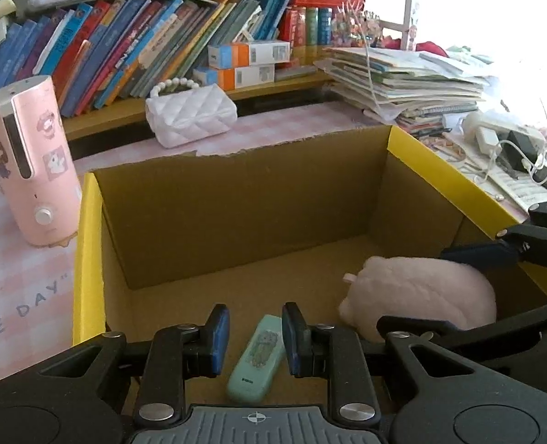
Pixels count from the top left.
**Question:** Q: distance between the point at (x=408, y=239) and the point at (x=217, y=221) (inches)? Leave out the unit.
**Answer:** 6.2

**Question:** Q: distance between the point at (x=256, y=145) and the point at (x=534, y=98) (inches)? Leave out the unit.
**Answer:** 75.6

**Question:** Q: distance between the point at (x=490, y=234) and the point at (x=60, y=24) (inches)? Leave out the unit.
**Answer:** 23.5

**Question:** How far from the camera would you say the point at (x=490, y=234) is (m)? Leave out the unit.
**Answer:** 0.189

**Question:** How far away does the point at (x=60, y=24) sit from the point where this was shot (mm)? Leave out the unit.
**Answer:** 389

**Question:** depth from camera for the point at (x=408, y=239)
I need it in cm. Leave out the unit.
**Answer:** 27.5

